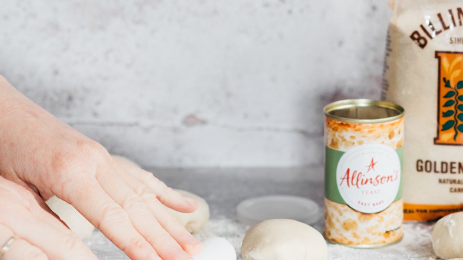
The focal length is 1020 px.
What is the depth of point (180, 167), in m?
1.028
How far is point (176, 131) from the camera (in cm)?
101.2
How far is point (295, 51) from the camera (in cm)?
97.8
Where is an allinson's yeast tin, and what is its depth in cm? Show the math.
Location: (363, 172)
Endpoints: (363, 246), (365, 99)
Apparent size = √((365 - 363)² + (246 - 99)²) = 147 px
Actual size ≈ 11.3 cm
Depth = focal length × actual size / apparent size = 1020 × 11.3 / 147 = 78.4 cm
